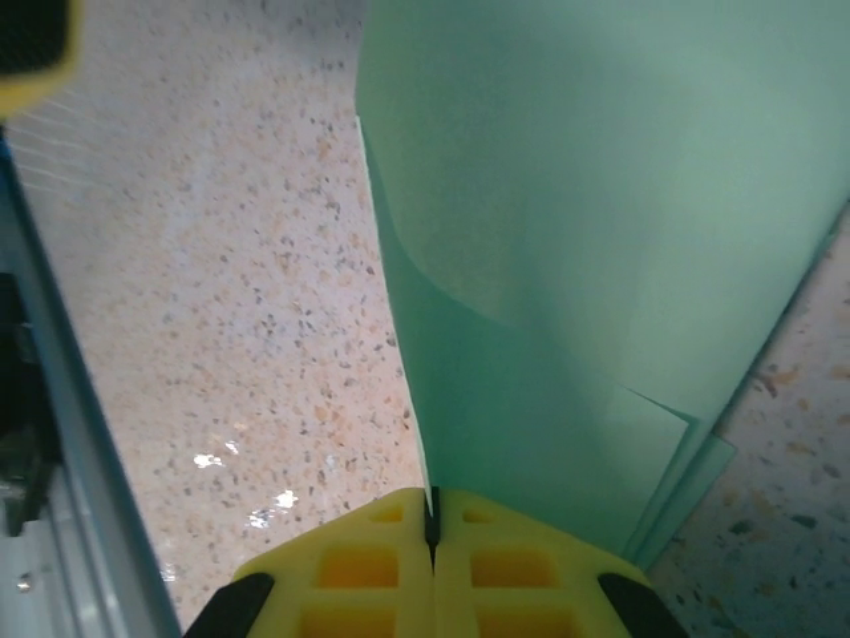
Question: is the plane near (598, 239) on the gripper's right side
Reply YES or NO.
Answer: YES

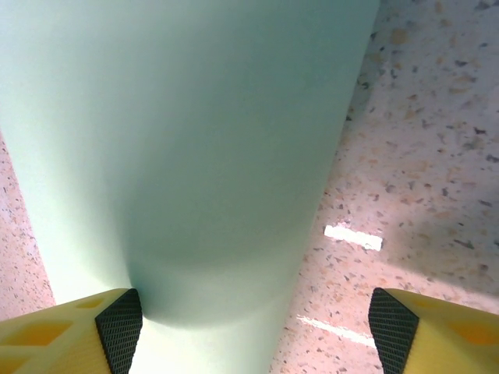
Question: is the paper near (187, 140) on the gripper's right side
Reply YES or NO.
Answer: NO

